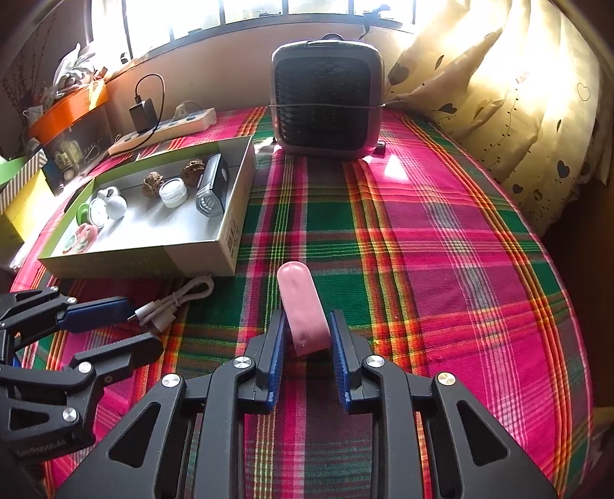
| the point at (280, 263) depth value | 15.6cm |
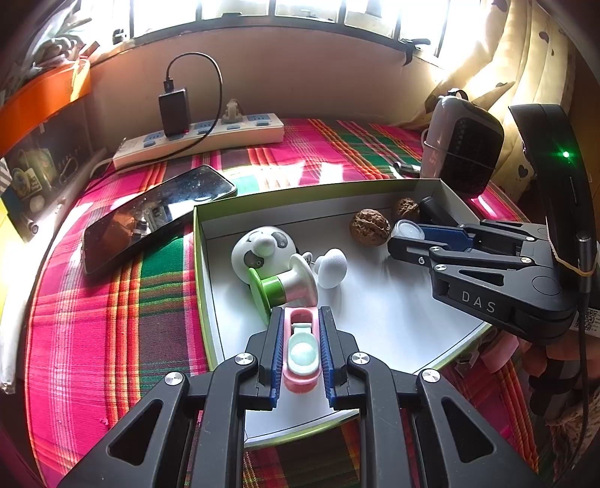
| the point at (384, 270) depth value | 16.7cm |
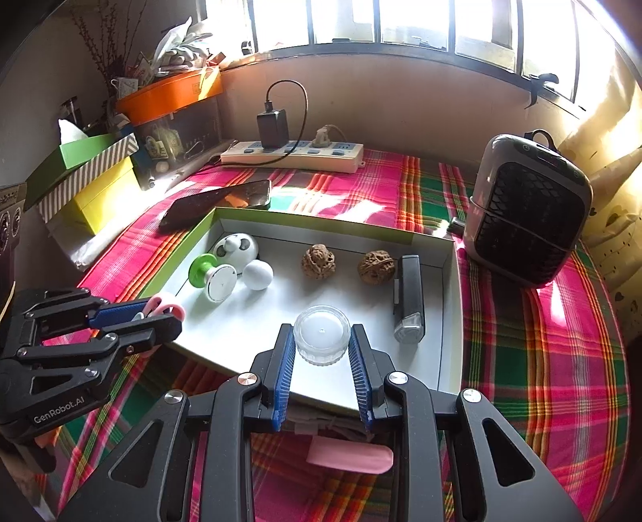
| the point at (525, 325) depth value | 16.2cm |
